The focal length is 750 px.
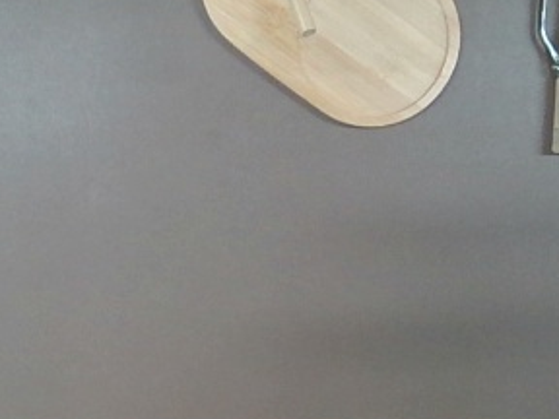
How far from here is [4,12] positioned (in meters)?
0.590

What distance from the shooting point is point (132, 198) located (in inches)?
24.15

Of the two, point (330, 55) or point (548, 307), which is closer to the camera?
point (330, 55)

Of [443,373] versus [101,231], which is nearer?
[101,231]

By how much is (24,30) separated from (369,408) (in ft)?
1.399

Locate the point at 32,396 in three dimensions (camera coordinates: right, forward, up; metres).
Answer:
(-0.212, 0.617, -0.161)

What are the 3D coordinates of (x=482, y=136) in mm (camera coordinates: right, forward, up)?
(163, 641, 58)

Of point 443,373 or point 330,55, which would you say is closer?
point 330,55

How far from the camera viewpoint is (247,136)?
24.40 inches

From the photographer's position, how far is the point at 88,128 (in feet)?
1.985

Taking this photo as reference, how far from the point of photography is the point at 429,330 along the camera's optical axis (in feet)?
2.133

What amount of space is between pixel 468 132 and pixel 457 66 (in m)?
0.054

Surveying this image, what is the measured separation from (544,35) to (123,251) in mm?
380

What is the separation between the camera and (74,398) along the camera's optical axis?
0.621 meters

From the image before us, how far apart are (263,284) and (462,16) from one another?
0.876 ft

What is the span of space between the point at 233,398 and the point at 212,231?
14.5cm

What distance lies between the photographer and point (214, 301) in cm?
62.8

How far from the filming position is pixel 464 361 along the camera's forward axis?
0.656 m

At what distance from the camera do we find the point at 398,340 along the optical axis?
648 millimetres

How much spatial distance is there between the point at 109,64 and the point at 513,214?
35.3 cm

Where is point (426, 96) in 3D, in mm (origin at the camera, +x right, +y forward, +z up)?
(115, 626, 89)
